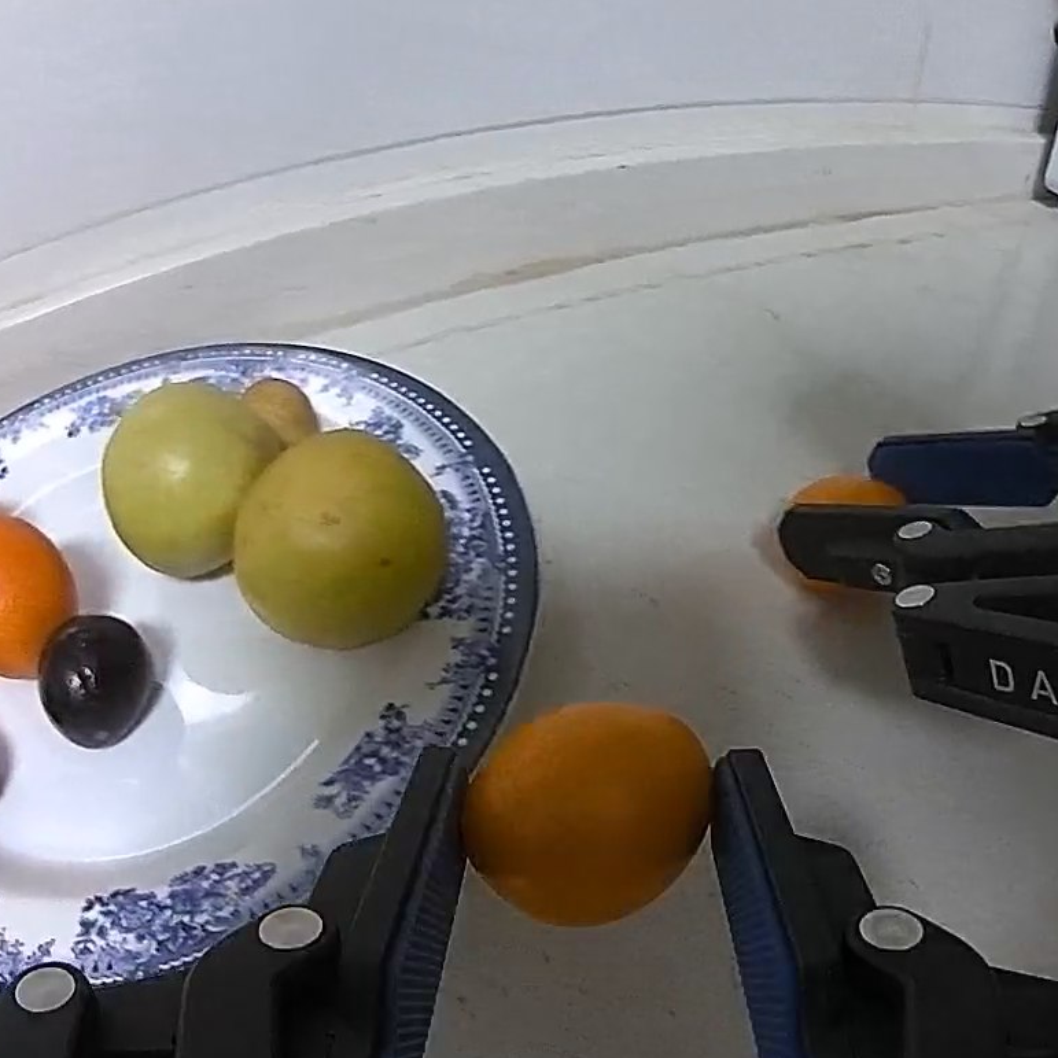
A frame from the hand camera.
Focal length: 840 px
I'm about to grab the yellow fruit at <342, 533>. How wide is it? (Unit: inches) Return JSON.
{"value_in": 1.8}

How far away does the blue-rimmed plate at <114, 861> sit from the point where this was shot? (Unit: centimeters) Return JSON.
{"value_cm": 15.1}

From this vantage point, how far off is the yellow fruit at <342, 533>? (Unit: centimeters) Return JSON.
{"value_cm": 17.0}

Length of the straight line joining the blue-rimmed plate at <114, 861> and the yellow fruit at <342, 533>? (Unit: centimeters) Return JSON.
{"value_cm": 8.8}

